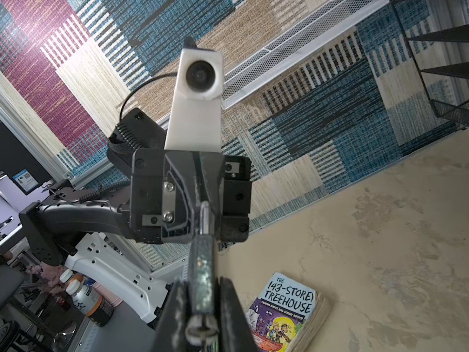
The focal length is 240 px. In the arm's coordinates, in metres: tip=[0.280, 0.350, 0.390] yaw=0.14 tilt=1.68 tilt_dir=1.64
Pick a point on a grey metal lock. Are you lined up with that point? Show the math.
Grey metal lock: at (202, 274)
Going straight down, the gripper lands at: (199, 296)
Gap right in the image: about 0.008 m
Gap up in the image: about -0.002 m
Image right, in the arm's axes = (cos(yaw), sin(yaw)) = (cos(0.14), sin(0.14)) = (0.990, 0.140)
Image up, in the arm's axes = (-sin(yaw), cos(yaw)) = (-0.140, 0.990)
Move = gap right * image right + gap up * image up = 0.008 * (0.990, 0.140) + (-0.002) * (-0.140, 0.990) = (0.008, -0.001) m
New position = tip + move = (0.280, 0.350) + (0.008, -0.001) = (0.288, 0.349) m
Length of the move = sqrt(0.008^2 + (-0.001)^2) = 0.008 m
Lined up (within 0.02 m)? 0.008 < 0.02, so yes
